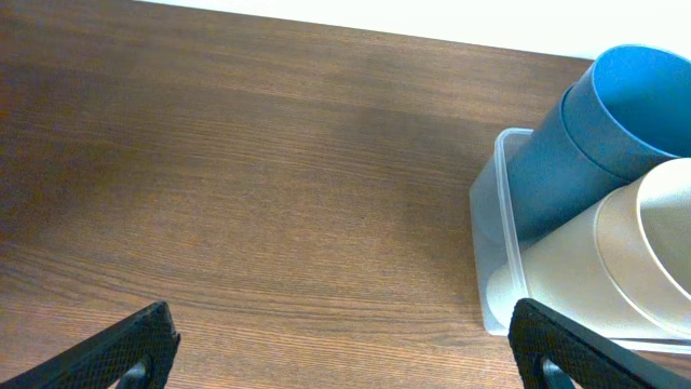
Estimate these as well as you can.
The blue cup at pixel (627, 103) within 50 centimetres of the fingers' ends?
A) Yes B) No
A
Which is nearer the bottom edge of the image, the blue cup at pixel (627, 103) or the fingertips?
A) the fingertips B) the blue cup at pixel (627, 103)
A
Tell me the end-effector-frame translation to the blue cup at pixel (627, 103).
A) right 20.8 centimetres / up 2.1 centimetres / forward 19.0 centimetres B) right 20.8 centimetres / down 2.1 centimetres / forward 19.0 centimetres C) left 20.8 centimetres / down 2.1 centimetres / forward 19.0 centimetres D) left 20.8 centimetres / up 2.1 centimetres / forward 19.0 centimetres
A
